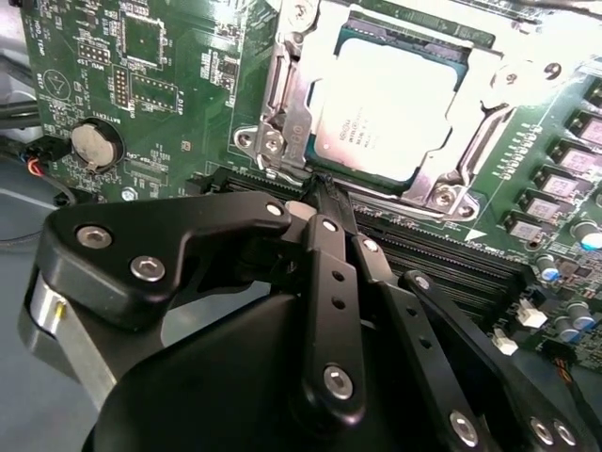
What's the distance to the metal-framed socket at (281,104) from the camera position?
That's 0.137 m.
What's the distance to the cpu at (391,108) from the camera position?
That's 0.128 m.
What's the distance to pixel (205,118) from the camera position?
That's 0.152 m.
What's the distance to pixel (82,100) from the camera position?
That's 0.160 m.
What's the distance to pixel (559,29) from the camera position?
That's 0.111 m.
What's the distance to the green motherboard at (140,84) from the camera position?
That's 0.150 m.
